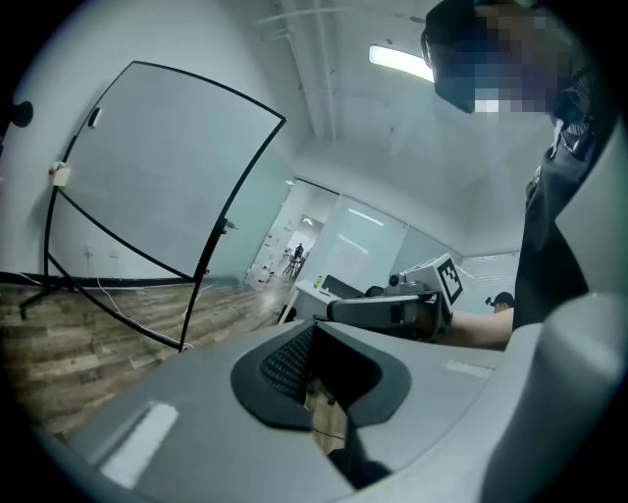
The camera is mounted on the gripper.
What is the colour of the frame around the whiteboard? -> Black
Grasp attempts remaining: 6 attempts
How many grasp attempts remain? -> 6 attempts
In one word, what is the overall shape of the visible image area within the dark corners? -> Circular
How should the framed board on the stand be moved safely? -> It should be held firmly by its frame and moved slowly so that it does not tip over.
Depth to the surface at (307, 126), please. In meters, please. -> approximately 2.64m
